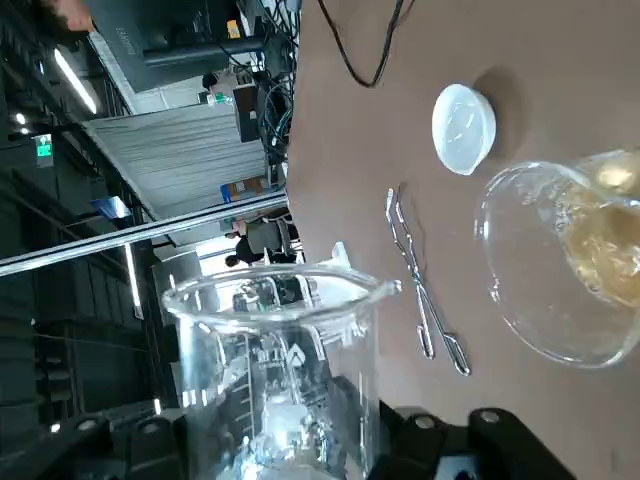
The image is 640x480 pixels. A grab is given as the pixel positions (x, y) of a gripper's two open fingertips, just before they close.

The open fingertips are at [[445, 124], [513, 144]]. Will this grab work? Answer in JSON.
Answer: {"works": true}

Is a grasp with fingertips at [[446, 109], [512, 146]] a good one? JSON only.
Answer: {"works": true}

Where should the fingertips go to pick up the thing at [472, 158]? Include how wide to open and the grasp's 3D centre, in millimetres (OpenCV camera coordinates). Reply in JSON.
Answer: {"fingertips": [[469, 67], [484, 183]], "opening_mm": 89, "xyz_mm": [121, -89, 300]}

